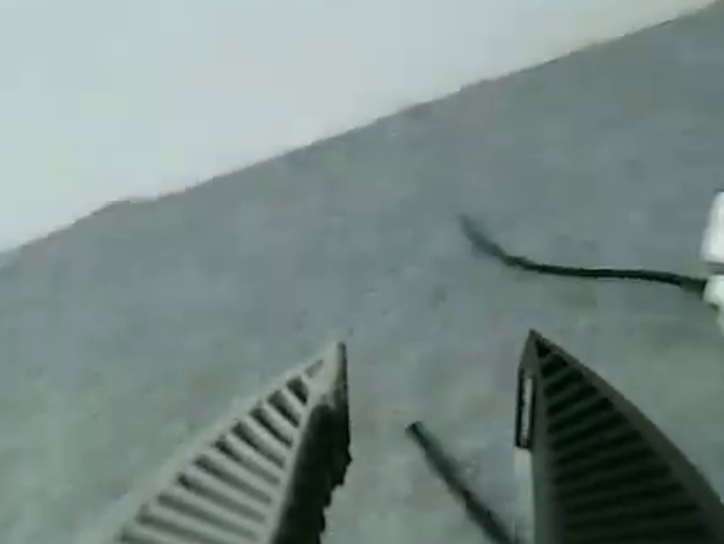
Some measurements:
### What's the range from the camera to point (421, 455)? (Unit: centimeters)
27.3 centimeters

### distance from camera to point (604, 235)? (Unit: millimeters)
328 millimeters

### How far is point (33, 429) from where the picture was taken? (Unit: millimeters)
344 millimeters

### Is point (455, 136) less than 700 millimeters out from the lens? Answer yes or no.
yes

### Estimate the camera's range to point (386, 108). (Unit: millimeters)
460 millimeters

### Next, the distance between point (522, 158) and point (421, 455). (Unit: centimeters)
18.0 centimeters

